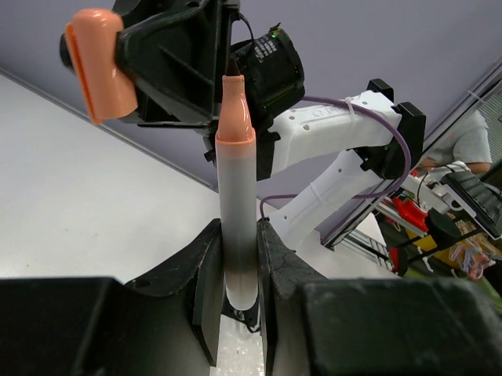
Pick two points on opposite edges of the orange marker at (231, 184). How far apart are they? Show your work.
True span: about 1.4 cm
Edge pixels: (218, 184), (256, 184)
Apparent span = 256 - 218 = 38 px
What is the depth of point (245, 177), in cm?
10.8
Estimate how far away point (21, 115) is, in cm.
62.1
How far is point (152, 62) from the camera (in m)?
0.150
